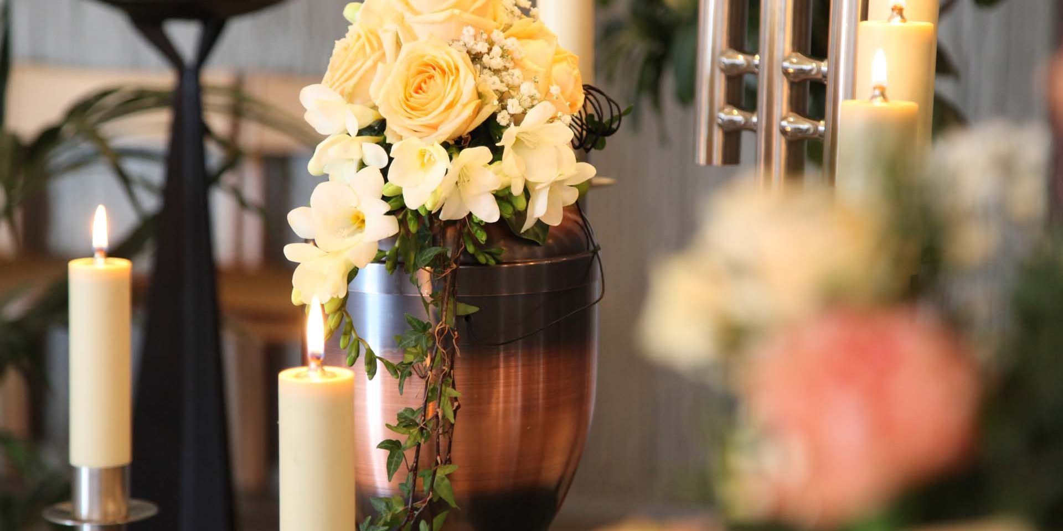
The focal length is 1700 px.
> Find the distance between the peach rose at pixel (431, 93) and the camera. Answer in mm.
1174 mm from the camera.
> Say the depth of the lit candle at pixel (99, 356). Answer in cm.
The lit candle at pixel (99, 356) sits about 127.0 cm away.
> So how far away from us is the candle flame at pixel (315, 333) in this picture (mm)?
Its depth is about 1105 mm.
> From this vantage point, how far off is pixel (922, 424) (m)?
Somewhere near 0.629 m.
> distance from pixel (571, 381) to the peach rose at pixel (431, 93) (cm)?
Looks like 23.4 cm.
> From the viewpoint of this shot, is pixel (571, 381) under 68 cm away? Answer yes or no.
no
